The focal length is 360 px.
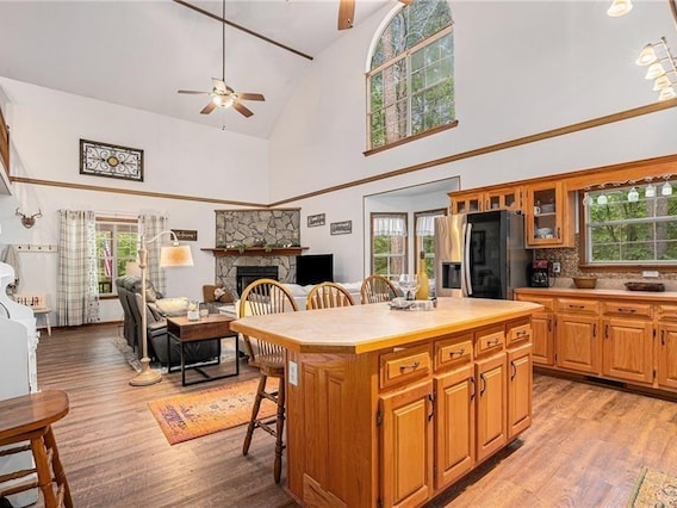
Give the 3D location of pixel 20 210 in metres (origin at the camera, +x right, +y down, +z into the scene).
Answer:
(-5.91, -0.81, 6.54)

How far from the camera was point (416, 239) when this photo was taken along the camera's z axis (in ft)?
23.6

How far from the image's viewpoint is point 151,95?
25.0ft

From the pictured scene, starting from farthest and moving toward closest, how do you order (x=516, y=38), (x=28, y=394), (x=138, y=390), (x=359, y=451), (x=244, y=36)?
1. (x=244, y=36)
2. (x=516, y=38)
3. (x=138, y=390)
4. (x=28, y=394)
5. (x=359, y=451)

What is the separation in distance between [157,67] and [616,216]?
8117 millimetres

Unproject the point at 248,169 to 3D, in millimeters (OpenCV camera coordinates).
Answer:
(-2415, -2250, 9521)

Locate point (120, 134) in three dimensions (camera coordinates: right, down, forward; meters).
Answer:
(-4.72, -2.60, 7.66)

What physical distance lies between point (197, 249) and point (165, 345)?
468 cm

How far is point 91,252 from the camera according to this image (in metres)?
7.12

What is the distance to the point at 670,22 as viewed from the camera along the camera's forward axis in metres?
3.50

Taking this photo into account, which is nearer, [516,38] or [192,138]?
[516,38]

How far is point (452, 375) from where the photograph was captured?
1.81 meters

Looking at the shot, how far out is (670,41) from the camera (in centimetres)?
350

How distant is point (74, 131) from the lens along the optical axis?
7126 mm

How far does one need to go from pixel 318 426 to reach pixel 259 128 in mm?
9029

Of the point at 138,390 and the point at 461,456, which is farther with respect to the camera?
the point at 138,390

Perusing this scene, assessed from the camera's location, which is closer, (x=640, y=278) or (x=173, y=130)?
(x=640, y=278)

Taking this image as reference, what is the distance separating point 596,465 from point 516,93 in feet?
14.1

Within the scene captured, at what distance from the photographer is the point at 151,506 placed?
1.83m

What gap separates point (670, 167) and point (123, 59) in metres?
8.50

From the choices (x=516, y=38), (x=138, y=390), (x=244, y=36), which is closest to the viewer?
(x=138, y=390)

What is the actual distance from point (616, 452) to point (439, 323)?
1711 mm

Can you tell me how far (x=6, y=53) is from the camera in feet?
20.0
